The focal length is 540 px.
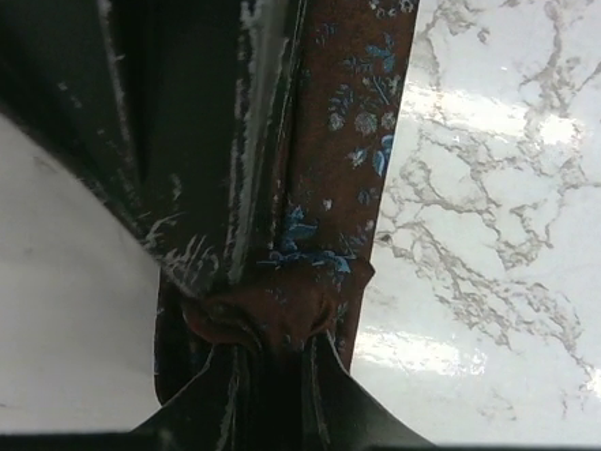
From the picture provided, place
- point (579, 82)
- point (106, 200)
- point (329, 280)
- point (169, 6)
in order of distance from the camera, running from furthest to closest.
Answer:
point (579, 82), point (329, 280), point (106, 200), point (169, 6)

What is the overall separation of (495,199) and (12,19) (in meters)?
0.136

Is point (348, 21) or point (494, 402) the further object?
point (494, 402)

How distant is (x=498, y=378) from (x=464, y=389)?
12 millimetres

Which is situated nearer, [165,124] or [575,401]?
[165,124]

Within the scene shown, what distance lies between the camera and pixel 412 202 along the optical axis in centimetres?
16.6

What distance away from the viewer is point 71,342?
161 millimetres

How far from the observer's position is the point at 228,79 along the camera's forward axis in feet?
0.274

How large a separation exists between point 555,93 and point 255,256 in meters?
0.104

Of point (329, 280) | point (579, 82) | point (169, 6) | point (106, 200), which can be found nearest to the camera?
point (169, 6)

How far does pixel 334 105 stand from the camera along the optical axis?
15.0 cm

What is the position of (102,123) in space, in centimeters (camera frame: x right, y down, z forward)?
(-3.5, -1.8, 9.7)

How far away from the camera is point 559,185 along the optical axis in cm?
16.9

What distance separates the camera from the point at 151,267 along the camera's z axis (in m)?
0.160

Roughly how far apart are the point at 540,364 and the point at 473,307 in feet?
0.106

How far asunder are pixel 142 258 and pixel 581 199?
137mm

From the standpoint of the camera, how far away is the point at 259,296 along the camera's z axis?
124 millimetres

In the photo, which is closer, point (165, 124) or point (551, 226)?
point (165, 124)

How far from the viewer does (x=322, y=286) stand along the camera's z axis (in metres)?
0.136

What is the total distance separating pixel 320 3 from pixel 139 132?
0.239ft

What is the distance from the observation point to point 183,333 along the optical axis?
14.2 cm

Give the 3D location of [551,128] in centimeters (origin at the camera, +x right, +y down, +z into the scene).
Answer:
(7.6, -2.9, 16.7)

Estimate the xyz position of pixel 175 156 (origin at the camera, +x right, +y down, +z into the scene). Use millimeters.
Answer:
(-23, -13, 99)
